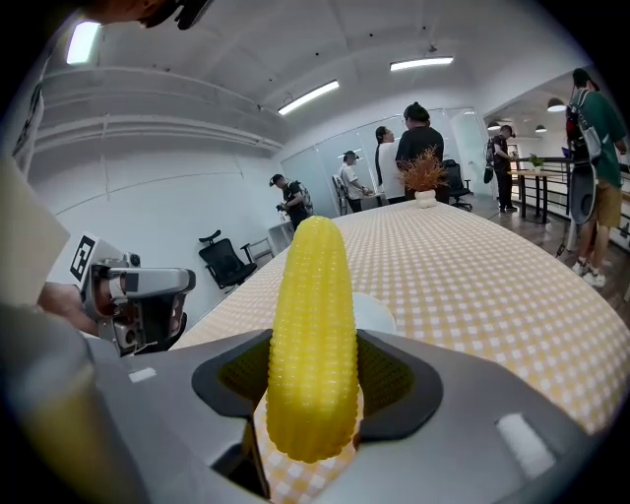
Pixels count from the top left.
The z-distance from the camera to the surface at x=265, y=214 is 3.25m.
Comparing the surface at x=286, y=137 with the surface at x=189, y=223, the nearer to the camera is the surface at x=189, y=223.
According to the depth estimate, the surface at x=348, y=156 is 2.46m from the camera.
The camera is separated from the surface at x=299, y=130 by 3.20m.
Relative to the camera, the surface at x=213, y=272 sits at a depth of 1.71m.
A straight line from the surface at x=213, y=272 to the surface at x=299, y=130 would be 3.88m long.
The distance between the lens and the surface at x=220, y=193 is 2.32m.
